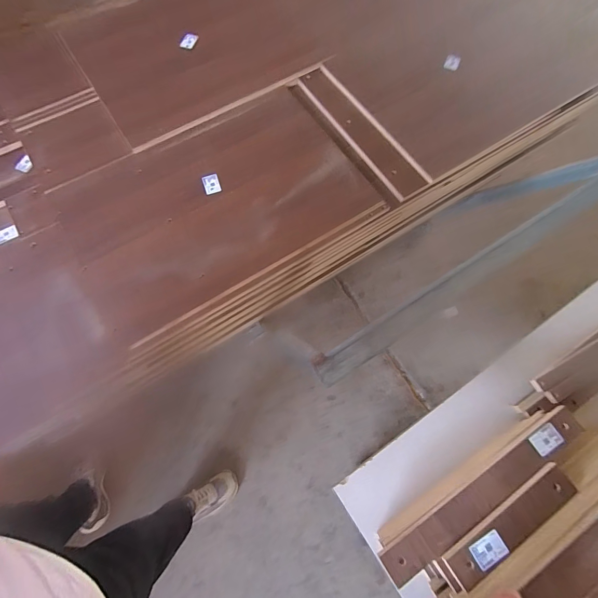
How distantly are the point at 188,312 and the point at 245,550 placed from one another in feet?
3.197

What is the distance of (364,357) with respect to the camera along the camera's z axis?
1.434 meters

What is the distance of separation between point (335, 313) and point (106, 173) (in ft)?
3.177

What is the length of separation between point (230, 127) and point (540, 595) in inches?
47.92

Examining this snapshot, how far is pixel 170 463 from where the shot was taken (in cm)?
129.9

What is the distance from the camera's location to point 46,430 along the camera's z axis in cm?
83.2

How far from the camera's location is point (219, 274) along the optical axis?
0.878 meters

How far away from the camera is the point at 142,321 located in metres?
0.829

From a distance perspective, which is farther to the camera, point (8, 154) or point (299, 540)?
point (299, 540)

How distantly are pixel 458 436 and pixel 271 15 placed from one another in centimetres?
141.1

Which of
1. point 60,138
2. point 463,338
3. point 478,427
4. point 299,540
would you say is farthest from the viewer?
point 463,338

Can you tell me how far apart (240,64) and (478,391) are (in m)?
1.149

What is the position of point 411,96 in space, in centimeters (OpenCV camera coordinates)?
(34.0, -61.2, 104.9)

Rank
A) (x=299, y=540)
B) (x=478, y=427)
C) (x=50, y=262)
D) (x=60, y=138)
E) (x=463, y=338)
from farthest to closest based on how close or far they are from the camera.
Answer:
(x=463, y=338) → (x=299, y=540) → (x=60, y=138) → (x=50, y=262) → (x=478, y=427)

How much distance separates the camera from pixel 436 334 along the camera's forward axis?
141.0cm

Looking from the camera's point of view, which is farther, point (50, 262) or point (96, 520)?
point (96, 520)

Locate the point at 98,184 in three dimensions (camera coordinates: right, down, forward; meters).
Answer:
(-0.556, -0.319, 0.962)

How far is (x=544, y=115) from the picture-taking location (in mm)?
1038

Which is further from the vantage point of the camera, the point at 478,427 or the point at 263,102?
the point at 263,102

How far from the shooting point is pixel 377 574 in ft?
3.891

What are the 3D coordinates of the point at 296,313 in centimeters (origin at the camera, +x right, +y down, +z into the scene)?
(-1.2, 6.3, 147.1)

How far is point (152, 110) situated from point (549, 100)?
119.3cm

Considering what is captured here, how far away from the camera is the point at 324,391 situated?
140.8cm
